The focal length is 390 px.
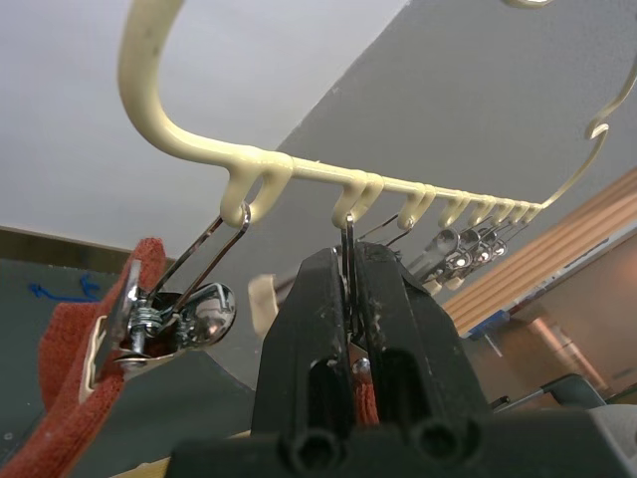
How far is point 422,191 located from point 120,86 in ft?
0.371

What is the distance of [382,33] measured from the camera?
85.9 cm

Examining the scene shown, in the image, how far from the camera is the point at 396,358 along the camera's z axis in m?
0.064

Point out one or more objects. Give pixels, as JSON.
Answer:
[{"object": "metal clip", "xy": [348, 262]}]

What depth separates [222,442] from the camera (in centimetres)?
5.3

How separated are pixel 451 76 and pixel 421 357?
2.691 feet

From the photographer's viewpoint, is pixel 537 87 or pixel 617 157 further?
pixel 537 87

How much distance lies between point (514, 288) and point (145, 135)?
0.458m

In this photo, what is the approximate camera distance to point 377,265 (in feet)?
0.285

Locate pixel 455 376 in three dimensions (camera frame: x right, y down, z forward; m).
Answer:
(0.021, 0.022, 0.062)

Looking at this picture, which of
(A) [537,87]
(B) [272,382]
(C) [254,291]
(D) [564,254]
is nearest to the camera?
(B) [272,382]

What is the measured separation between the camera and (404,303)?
73 mm

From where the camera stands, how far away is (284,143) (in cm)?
100.1

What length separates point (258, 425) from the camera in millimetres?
60

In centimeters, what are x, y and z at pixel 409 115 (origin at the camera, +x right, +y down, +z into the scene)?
(18.0, -25.3, 81.0)

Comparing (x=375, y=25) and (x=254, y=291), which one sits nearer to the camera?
(x=254, y=291)

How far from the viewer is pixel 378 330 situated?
68mm

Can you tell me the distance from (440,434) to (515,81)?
2.607ft
